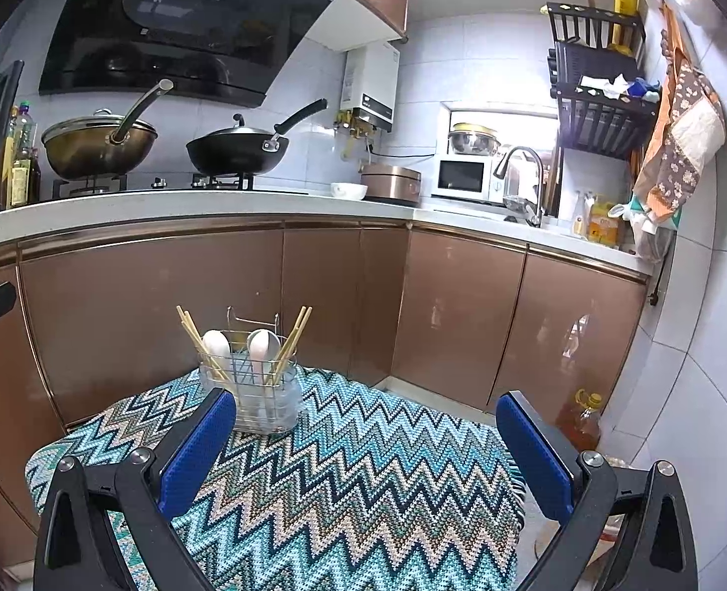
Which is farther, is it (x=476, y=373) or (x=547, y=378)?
(x=476, y=373)

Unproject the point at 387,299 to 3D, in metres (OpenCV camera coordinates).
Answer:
(0.088, 0.015, 1.137)

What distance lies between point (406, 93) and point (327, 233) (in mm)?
1374

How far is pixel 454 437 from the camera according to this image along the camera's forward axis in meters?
0.44

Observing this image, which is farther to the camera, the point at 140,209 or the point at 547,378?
the point at 547,378

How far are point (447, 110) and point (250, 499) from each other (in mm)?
1887

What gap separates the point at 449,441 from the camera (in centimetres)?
42.6

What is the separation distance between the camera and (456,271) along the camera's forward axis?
1063mm

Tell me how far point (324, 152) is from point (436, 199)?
654 mm

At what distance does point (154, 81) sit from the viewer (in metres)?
0.63

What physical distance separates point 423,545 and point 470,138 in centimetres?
167.1

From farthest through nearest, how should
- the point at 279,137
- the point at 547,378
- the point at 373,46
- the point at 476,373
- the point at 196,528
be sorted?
the point at 373,46
the point at 476,373
the point at 547,378
the point at 279,137
the point at 196,528

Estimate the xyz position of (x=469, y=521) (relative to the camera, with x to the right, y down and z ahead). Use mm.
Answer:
(125, 265, 272)

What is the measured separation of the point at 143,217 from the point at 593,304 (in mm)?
1178

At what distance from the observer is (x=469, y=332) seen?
3.516ft

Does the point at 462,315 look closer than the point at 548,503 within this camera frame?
No

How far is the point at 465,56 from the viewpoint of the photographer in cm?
131.7

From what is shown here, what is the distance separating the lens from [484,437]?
1.425ft

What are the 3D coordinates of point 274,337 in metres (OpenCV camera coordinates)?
(-0.122, 0.057, 0.405)

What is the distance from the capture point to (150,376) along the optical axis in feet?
1.54

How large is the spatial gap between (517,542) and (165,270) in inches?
26.03

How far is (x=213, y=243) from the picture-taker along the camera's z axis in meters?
0.53

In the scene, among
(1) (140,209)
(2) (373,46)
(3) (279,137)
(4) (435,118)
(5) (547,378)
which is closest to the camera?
(1) (140,209)
